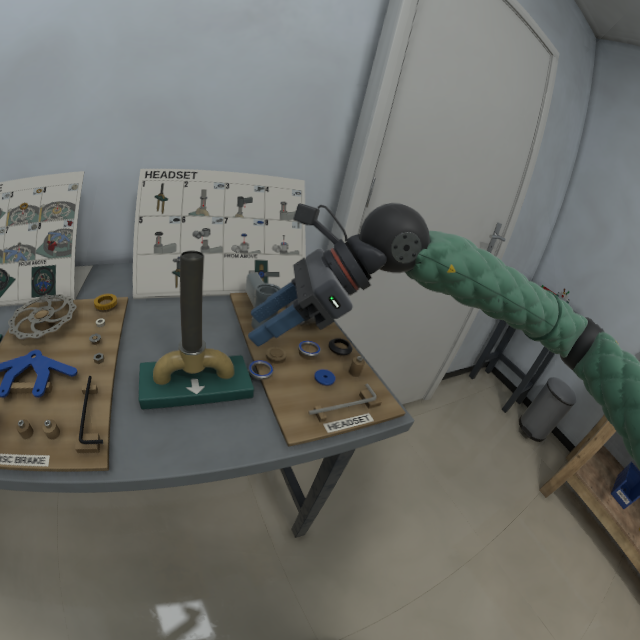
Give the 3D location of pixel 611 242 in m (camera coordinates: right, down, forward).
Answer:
(1.785, -0.474, 1.184)

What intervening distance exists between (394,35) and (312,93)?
0.944 ft

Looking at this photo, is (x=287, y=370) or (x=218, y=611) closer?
(x=287, y=370)

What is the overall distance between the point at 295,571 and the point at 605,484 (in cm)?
162.1

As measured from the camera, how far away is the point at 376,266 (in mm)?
337

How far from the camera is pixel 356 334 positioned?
1.109 m

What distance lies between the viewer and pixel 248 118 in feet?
2.118

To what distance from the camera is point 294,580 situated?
2.428 feet

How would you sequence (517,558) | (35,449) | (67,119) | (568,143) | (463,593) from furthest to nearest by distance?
1. (568,143)
2. (517,558)
3. (463,593)
4. (67,119)
5. (35,449)

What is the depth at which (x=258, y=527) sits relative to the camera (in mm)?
889

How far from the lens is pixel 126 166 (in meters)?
0.580

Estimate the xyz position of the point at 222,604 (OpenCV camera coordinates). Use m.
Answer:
(-0.306, 0.893, 0.609)

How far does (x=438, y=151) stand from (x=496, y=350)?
178.2cm

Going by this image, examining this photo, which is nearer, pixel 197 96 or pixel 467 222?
pixel 197 96

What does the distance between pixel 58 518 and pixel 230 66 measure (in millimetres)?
1538

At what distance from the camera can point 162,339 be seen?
1.619 feet

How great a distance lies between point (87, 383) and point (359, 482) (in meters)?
1.124

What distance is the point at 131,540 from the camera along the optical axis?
693 mm

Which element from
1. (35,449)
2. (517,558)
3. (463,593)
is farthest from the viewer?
(517,558)

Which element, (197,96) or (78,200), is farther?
(197,96)

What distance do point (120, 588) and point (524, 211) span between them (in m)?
2.414

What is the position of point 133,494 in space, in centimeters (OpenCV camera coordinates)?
(-69.7, 65.2, 84.3)

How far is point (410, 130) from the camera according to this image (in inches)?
28.68
